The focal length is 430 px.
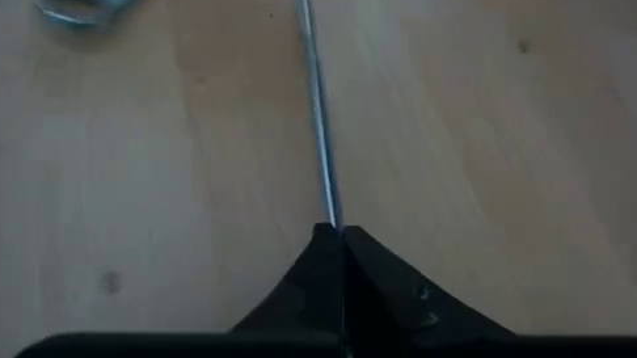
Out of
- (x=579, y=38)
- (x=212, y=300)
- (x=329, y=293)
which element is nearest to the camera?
(x=329, y=293)

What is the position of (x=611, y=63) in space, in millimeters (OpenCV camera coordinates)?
(110, -44, 164)

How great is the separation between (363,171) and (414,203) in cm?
1.6

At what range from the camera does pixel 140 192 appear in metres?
0.103

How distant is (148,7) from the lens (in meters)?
0.124

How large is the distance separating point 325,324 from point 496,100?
10.2 cm

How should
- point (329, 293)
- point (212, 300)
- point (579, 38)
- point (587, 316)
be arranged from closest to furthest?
point (329, 293), point (212, 300), point (587, 316), point (579, 38)

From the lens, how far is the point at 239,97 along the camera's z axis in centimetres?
11.8

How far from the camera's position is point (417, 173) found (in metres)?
0.120

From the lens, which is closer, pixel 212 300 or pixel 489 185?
pixel 212 300

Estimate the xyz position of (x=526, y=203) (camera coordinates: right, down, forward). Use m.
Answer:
(0.061, 0.007, 0.128)

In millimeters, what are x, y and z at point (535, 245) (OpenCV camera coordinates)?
(61, 19, 123)

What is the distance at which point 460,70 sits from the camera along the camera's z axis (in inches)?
5.36

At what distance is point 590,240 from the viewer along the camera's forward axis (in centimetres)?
12.7

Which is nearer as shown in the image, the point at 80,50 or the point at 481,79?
the point at 80,50

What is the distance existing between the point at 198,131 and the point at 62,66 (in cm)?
4.2

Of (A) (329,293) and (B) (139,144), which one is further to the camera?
(B) (139,144)

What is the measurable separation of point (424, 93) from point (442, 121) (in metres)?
0.010

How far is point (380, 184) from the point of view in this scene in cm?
11.7

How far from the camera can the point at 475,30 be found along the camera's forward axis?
14.4cm

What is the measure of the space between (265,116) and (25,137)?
2.40 inches

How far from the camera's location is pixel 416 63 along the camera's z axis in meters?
0.134

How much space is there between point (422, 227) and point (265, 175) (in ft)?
0.146
